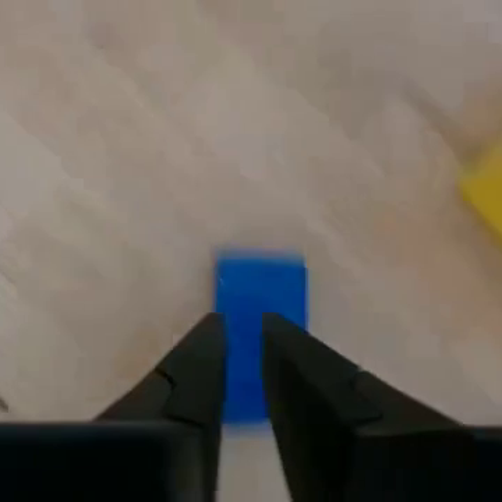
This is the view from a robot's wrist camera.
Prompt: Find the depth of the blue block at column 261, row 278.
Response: 17.3 centimetres.

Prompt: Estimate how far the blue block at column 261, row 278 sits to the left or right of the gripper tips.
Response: 1.3 centimetres to the right.

